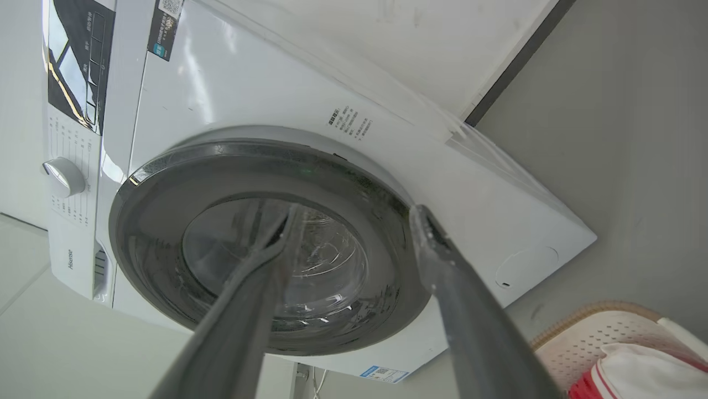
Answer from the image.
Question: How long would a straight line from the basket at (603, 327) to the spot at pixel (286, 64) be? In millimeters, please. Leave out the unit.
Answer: 495

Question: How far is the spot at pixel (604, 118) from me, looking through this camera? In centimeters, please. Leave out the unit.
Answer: 54.7

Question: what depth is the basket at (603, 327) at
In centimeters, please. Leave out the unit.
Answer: 32.9

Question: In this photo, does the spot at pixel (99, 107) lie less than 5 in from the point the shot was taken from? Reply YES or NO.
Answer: NO.

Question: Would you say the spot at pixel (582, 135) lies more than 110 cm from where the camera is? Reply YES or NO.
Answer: NO.

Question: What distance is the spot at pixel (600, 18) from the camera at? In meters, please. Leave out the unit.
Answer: 0.636

